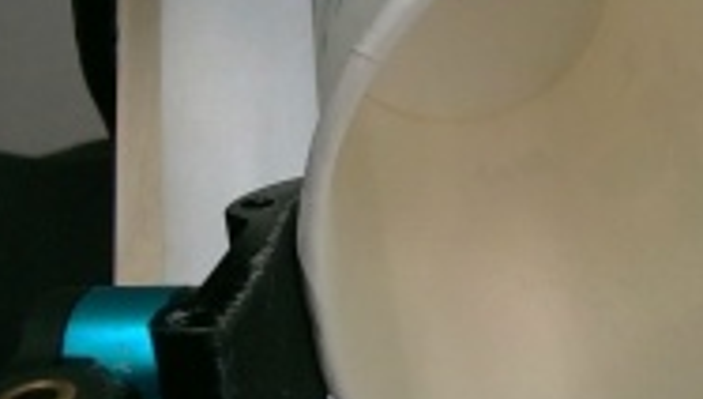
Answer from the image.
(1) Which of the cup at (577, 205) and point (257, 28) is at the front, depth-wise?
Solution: That's the cup at (577, 205).
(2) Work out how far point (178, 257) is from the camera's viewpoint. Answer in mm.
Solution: It's roughly 237 mm from the lens.
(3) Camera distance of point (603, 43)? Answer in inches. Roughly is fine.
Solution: 5 in from the camera.
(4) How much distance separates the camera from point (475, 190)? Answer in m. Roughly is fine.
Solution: The depth is 0.14 m.
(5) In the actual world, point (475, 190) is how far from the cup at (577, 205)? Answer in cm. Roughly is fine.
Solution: Around 2 cm.
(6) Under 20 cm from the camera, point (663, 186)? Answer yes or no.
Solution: Yes.
